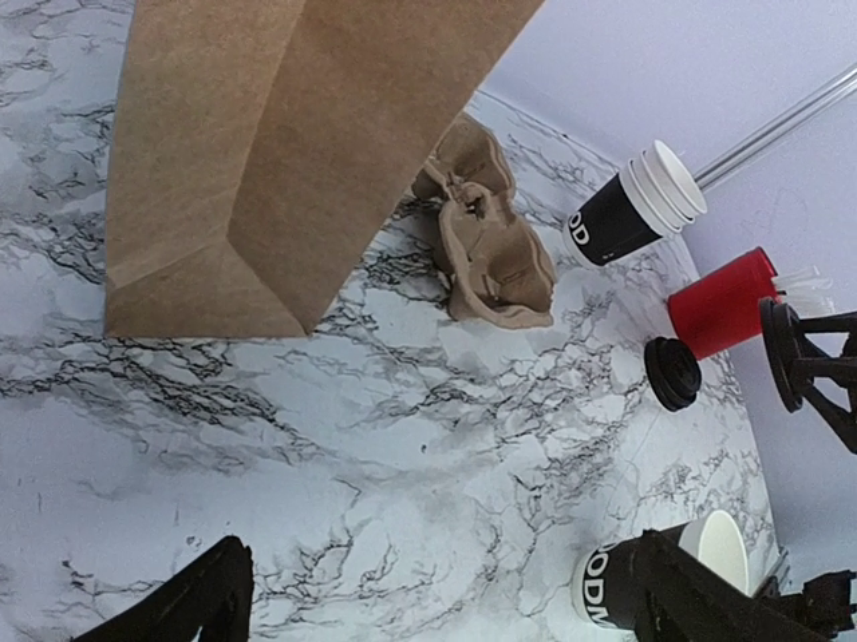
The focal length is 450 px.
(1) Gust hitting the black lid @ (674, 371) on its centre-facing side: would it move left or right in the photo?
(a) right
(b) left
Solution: a
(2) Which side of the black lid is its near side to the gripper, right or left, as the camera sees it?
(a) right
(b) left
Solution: b
